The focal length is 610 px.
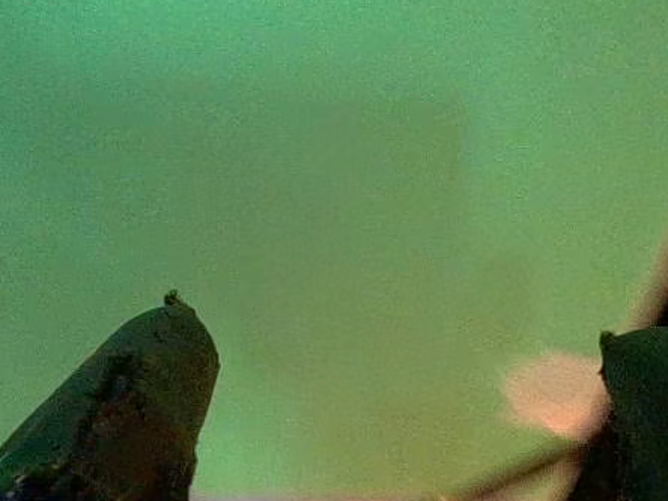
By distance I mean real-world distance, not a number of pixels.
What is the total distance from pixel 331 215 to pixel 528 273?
0.073 m

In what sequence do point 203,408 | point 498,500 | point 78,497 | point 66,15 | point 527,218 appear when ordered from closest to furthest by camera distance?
point 78,497, point 203,408, point 66,15, point 527,218, point 498,500

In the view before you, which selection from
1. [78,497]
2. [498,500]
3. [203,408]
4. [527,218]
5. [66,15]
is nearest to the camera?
[78,497]

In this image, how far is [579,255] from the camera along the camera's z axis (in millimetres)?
209

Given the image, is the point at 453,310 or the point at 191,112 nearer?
the point at 191,112

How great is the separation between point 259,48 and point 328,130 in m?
0.030

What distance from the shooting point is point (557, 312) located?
0.730ft

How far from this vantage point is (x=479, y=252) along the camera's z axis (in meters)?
0.207

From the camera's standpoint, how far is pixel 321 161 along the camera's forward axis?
0.187 metres

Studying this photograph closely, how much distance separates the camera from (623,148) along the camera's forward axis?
0.613ft

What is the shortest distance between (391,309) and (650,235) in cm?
9.3

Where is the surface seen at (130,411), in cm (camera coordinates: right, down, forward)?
(-2.4, 1.9, 7.3)

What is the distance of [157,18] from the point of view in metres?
0.164

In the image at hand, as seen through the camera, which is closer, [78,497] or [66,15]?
[78,497]

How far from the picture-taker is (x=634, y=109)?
7.07 inches

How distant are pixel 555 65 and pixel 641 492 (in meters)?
0.125

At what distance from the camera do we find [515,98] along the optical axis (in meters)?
0.177

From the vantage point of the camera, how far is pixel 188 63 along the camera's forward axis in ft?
0.559

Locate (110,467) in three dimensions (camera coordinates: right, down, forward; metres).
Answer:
(-0.025, 0.024, 0.067)

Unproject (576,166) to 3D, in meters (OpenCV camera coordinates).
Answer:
(0.076, -0.026, 0.190)

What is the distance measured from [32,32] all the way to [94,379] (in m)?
0.125

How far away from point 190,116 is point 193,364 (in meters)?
0.104
